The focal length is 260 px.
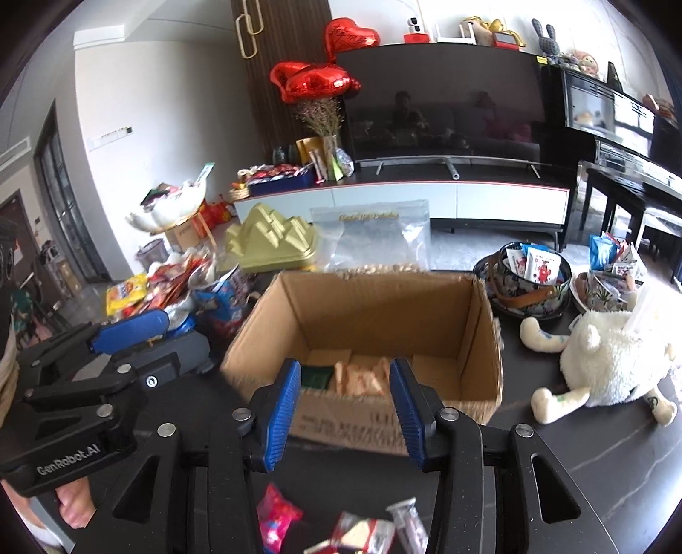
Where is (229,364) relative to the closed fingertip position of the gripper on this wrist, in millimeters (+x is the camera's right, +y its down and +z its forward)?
(-108, 29, 91)

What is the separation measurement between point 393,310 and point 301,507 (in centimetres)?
26.0

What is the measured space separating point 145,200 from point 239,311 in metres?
0.354

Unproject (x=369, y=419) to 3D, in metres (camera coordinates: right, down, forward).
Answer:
(0.019, 0.098, 0.188)

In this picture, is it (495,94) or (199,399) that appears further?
(495,94)

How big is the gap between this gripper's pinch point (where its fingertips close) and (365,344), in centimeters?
23.3

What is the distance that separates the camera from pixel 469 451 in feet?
0.191

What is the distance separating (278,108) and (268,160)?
1.280 feet

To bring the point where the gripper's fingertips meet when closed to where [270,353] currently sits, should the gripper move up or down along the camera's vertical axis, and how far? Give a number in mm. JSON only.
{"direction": "down", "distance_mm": 34}

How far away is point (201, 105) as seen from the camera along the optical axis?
206.0 centimetres

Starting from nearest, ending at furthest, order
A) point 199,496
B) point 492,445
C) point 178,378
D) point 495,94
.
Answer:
point 492,445 < point 199,496 < point 178,378 < point 495,94

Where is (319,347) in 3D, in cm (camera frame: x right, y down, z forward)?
(-3.9, 8.2, 39.1)

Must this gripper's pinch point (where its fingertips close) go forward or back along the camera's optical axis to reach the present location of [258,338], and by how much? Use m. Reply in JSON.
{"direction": "forward", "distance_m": 0.143}

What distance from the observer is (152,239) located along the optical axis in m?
1.837

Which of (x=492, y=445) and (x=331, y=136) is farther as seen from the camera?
(x=331, y=136)

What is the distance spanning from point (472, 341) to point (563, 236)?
1418 mm

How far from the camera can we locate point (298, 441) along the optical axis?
292mm

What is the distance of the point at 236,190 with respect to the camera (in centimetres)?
143.9

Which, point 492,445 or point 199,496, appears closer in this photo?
point 492,445

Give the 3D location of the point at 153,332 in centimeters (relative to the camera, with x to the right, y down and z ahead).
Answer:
(-13.0, 2.6, 14.3)

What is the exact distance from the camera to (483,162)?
126.6 centimetres

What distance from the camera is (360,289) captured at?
0.976 ft

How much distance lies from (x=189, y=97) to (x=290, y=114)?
1.693m

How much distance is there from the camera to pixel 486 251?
4.089ft

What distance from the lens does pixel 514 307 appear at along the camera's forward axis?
1.201 feet

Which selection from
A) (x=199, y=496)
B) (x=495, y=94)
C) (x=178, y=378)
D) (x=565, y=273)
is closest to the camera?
(x=199, y=496)
